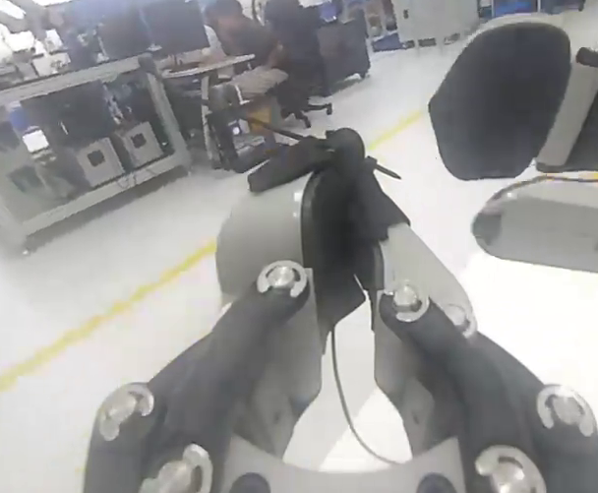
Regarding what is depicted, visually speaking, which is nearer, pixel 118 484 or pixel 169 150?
pixel 118 484

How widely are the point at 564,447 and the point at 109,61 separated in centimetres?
336.0

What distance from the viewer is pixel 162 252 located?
2.45m

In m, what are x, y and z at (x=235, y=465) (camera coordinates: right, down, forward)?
(-0.008, 0.031, 0.072)

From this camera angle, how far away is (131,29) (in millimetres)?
3053

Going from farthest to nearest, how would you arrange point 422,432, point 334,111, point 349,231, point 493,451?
point 334,111
point 349,231
point 422,432
point 493,451

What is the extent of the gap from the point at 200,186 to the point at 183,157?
0.34m

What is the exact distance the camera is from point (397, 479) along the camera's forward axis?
0.07 meters

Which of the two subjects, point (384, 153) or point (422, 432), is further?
point (384, 153)

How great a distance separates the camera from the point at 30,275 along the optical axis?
2.64 meters

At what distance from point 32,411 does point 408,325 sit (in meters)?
1.95

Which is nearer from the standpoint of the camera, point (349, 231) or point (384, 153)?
point (349, 231)

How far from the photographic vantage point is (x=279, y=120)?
334.4 centimetres

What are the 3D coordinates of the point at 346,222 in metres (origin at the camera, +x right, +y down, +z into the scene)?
(0.013, -0.007, 0.114)

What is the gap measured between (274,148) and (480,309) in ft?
9.41

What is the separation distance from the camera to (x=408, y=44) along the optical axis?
5.12m

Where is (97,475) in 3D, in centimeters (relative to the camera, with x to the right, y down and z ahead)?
(-2.7, 3.0, 7.0)

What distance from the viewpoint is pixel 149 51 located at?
2.97m

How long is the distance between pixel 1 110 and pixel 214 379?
10.602 ft

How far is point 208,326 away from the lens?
5.994 feet

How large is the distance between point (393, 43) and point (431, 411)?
590.7 centimetres

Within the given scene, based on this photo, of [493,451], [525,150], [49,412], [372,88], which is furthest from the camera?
[372,88]

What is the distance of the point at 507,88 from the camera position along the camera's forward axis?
0.12m
